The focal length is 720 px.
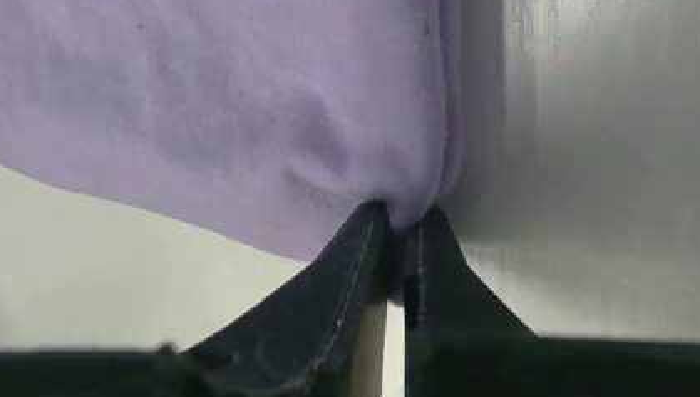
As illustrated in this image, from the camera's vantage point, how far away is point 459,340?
3.6cm

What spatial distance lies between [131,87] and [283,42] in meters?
0.053

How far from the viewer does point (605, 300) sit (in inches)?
5.12

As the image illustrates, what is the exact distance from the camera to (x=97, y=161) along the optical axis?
0.636 feet

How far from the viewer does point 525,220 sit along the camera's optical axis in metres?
0.133

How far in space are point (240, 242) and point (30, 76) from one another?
75mm

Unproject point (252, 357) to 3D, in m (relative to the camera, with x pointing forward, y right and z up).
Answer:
(0.076, -0.010, -0.016)

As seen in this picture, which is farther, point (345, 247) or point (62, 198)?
point (62, 198)

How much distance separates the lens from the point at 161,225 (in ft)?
0.707

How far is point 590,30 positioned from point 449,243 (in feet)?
0.133

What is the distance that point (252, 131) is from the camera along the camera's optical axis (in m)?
0.151

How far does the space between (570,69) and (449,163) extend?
30 mm

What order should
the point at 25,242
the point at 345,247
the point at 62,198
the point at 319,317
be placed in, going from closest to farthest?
the point at 319,317
the point at 345,247
the point at 62,198
the point at 25,242

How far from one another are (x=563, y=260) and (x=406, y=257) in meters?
0.037

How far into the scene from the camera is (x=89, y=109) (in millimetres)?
185

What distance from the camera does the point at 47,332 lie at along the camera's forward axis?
32.4 centimetres

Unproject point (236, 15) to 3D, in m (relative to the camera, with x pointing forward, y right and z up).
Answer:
(0.139, -0.022, 0.035)

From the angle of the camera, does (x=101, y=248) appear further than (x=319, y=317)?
Yes

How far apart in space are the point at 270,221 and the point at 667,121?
0.089 meters

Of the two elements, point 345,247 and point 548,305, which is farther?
point 548,305

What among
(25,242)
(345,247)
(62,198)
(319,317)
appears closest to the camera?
(319,317)

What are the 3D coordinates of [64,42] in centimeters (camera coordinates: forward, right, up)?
(18.0, -6.9, 3.8)

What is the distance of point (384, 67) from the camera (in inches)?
4.82
